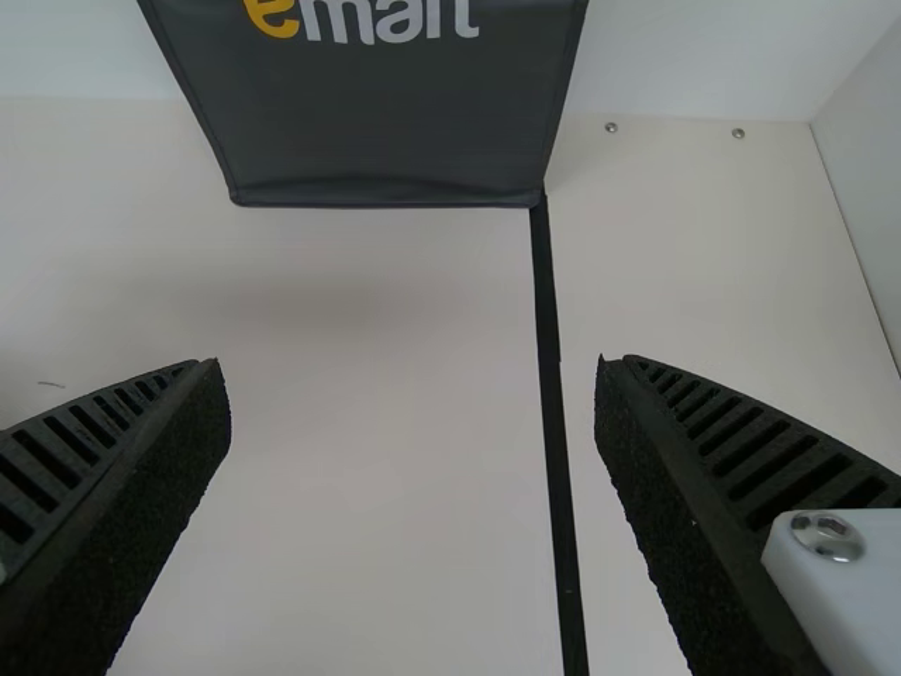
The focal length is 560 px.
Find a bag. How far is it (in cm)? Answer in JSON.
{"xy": [327, 102], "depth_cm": 41.2}
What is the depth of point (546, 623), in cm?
38.5
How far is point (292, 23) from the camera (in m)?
0.351
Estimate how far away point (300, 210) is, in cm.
52.7
